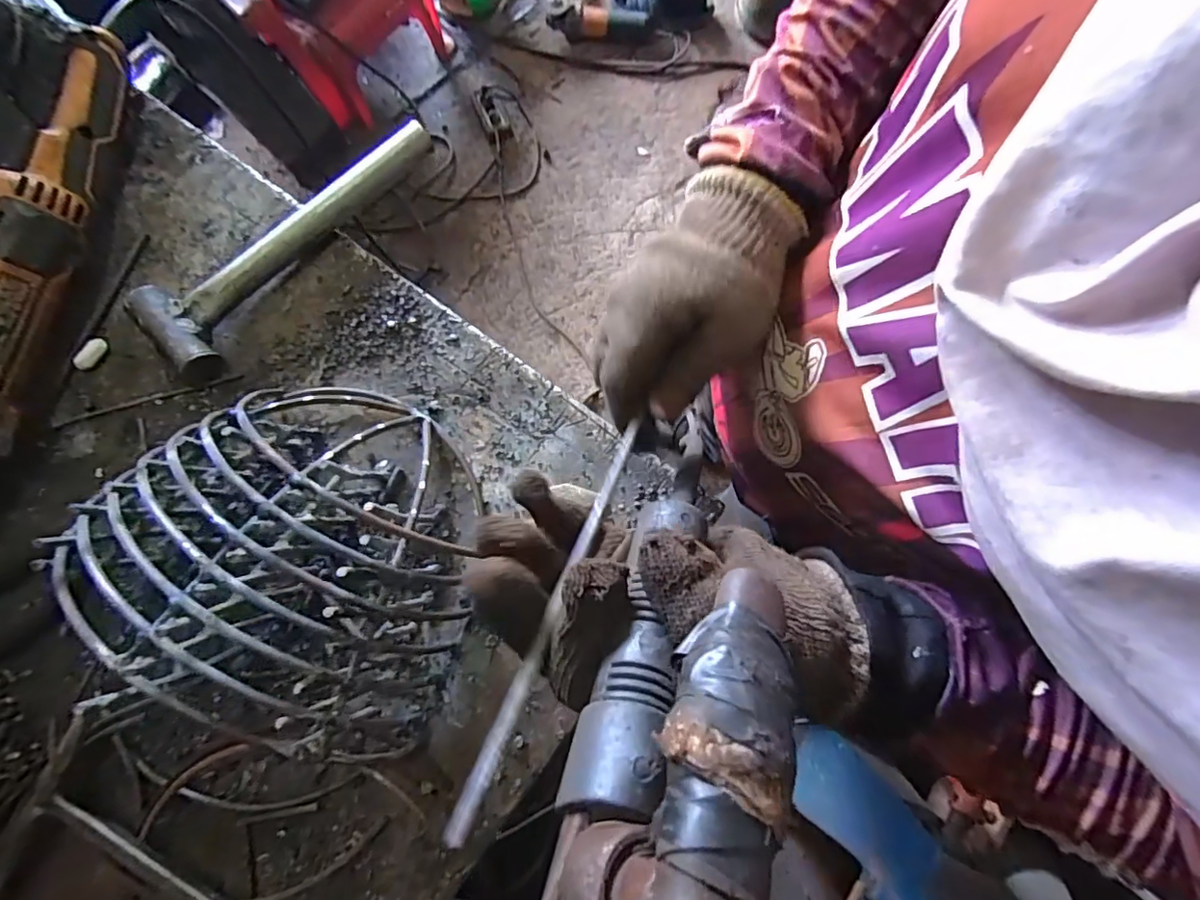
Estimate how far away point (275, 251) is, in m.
0.403
